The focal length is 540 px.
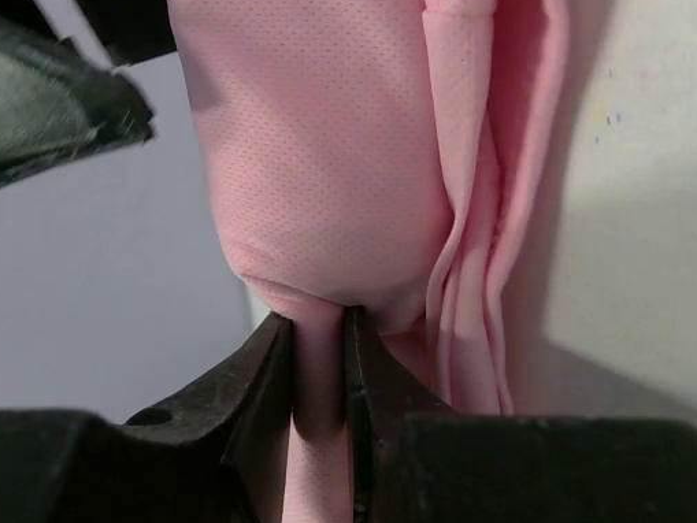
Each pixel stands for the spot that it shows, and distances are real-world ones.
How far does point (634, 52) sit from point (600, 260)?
0.113ft

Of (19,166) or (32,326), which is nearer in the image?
(19,166)

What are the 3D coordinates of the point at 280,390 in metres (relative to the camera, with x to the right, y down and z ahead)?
(-0.013, 0.025, 0.104)

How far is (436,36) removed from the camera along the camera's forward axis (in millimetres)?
92

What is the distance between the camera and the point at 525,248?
0.372 feet

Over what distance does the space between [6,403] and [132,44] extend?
0.549m

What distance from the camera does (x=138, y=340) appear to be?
618 mm

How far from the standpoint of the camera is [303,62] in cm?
10.2

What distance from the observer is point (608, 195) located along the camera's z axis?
0.090 m

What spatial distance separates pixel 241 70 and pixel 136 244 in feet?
1.758

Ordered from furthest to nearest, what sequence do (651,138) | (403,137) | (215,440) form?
1. (403,137)
2. (651,138)
3. (215,440)

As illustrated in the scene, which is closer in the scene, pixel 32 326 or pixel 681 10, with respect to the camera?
pixel 681 10

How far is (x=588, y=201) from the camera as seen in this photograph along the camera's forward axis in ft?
0.309

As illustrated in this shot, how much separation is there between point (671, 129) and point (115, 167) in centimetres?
58.2

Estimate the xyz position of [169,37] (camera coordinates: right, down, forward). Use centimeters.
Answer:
(-5.9, -7.3, 17.3)

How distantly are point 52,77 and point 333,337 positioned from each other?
81mm

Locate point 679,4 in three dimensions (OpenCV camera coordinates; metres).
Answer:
(0.044, -0.034, 0.071)

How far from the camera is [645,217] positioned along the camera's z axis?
0.275ft

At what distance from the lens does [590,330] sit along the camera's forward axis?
10.0 cm

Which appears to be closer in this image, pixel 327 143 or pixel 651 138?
pixel 651 138

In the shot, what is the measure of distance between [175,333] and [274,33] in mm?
579

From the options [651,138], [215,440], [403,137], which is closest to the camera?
[215,440]

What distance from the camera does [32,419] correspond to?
0.111 feet
